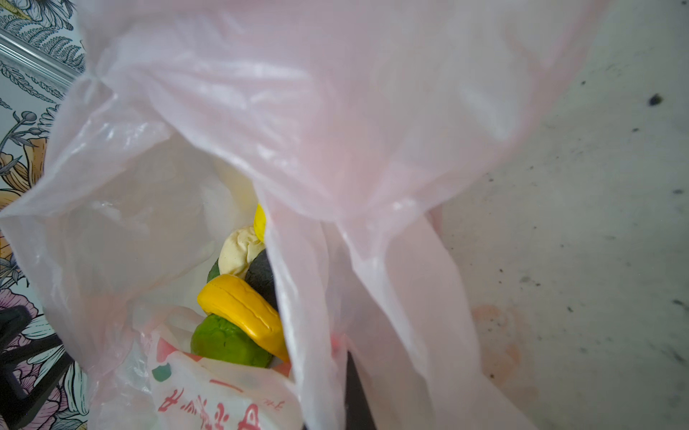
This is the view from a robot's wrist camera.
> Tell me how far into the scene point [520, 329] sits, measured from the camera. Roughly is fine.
The estimated depth of point [520, 329] from the camera is 4 inches.
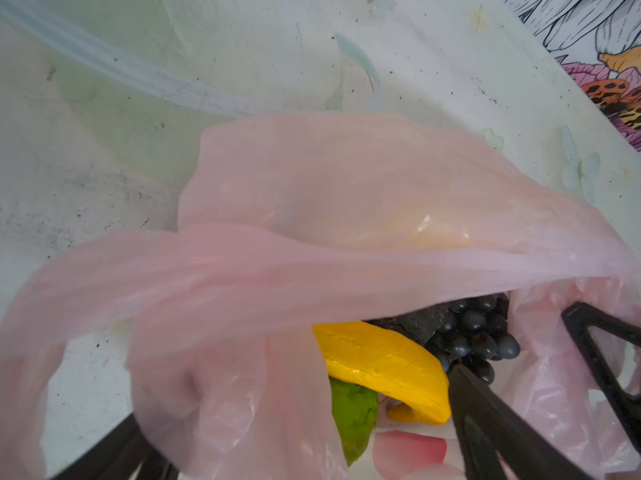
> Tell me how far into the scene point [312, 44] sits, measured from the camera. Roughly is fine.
The estimated depth of point [312, 44] from the camera is 9 inches.
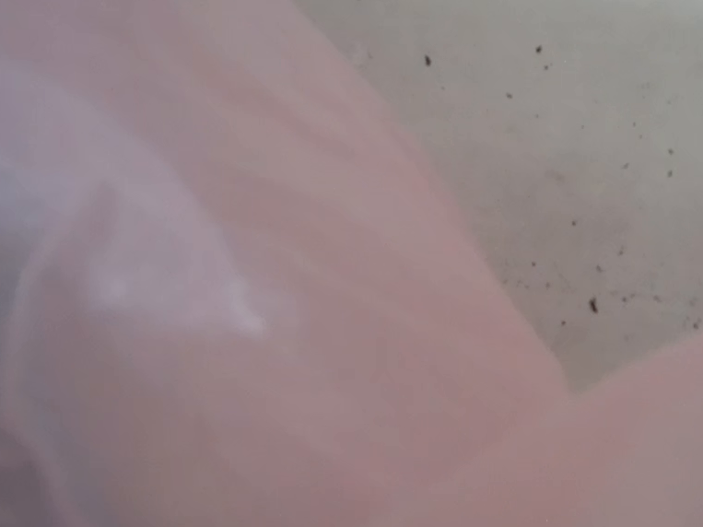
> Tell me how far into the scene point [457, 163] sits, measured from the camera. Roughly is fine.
The estimated depth of point [457, 163] from the camera is 5 inches.
